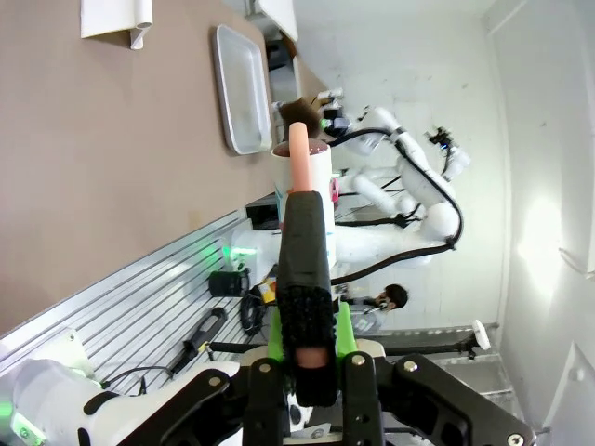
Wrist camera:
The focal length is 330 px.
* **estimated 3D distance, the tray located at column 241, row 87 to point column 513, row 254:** 3.71 metres.
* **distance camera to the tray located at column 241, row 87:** 0.90 metres.
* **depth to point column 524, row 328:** 3.09 metres.
